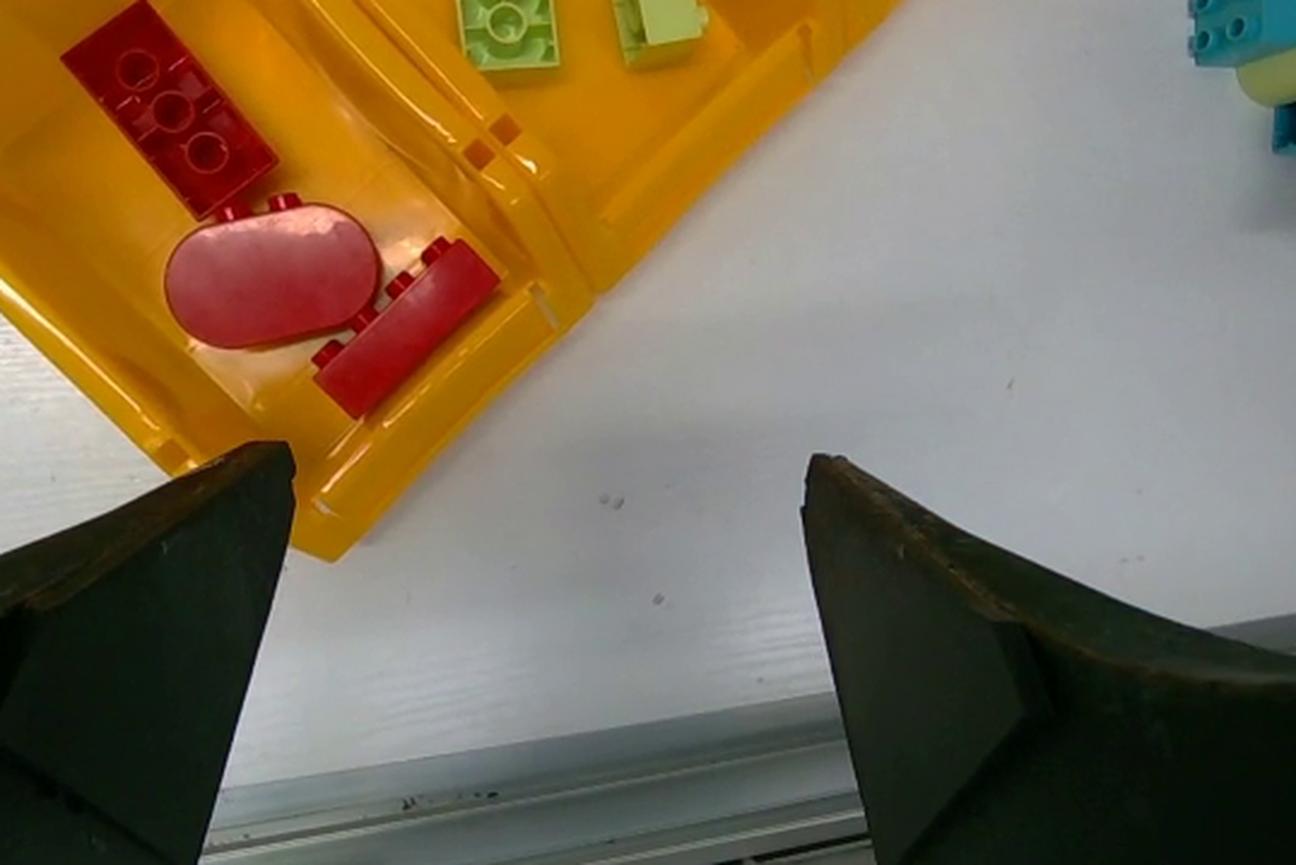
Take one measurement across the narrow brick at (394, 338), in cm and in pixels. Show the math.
Real size ≈ 6.2 cm
Edge pixels: (333, 398), (477, 257)
Apparent size = √((477 - 333)² + (398 - 257)²) = 202 px
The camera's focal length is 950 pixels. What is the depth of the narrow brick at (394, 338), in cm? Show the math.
Distance from the camera = focal length · real size / apparent size = 950 · 6.2 / 202 = 29.2 cm
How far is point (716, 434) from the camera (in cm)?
34.9
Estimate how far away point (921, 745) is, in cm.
9.7
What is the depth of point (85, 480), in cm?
31.0
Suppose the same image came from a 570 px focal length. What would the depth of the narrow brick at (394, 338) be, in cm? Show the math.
Distance from the camera = focal length · real size / apparent size = 570 · 6.2 / 202 = 17.5 cm
